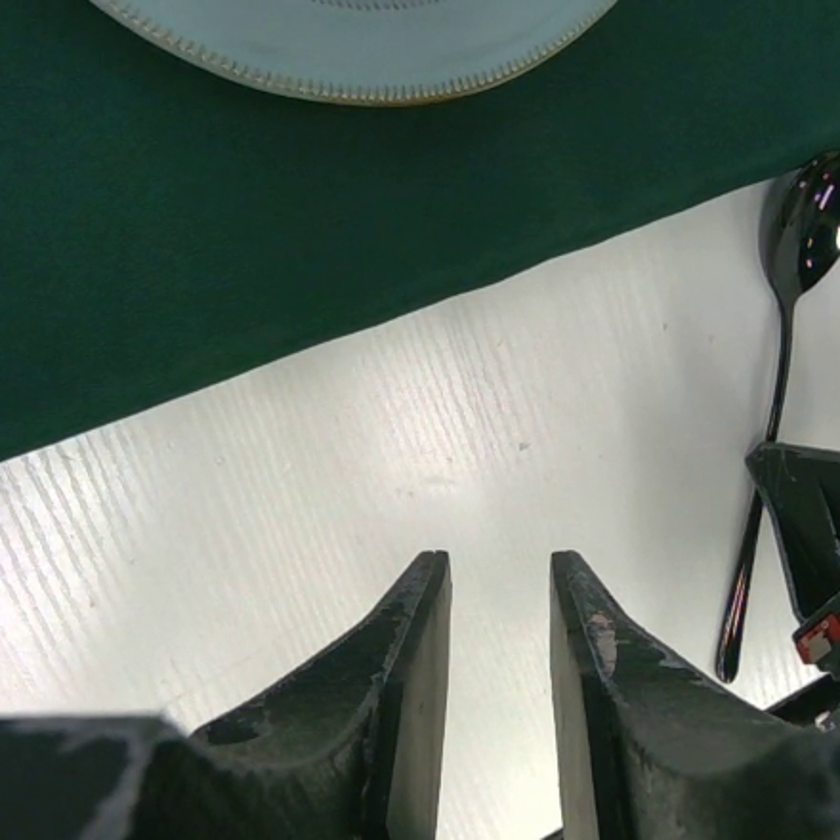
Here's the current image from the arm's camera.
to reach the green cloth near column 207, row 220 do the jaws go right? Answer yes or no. no
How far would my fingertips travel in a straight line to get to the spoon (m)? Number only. 0.220
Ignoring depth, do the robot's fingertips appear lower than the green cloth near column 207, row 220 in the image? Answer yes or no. yes
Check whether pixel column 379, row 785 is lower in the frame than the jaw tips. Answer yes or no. yes
